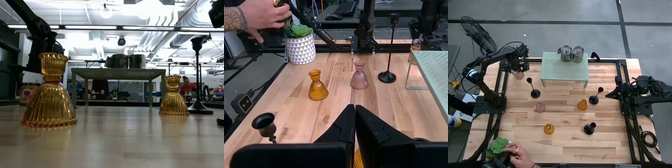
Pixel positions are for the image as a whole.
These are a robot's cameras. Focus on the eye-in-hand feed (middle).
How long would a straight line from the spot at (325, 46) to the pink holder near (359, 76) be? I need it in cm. The Euclidean distance from the spot at (325, 46) to the pink holder near (359, 76) measures 39.6 centimetres.
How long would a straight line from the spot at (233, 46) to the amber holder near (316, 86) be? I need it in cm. The Euclidean distance from the spot at (233, 46) to the amber holder near (316, 86) measures 324.6 centimetres.
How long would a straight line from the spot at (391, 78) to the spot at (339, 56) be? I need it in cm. The Euclidean distance from the spot at (391, 78) to the spot at (339, 56) measures 30.9 centimetres.
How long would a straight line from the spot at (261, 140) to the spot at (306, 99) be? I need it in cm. The Euclidean distance from the spot at (261, 140) to the spot at (306, 99) measures 18.1 centimetres.
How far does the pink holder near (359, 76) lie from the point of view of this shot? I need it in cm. Seen from the camera, the pink holder near (359, 76) lies at a depth of 54.5 centimetres.
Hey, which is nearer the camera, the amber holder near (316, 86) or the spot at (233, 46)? Of the amber holder near (316, 86) and the spot at (233, 46), the camera is closer to the amber holder near (316, 86).
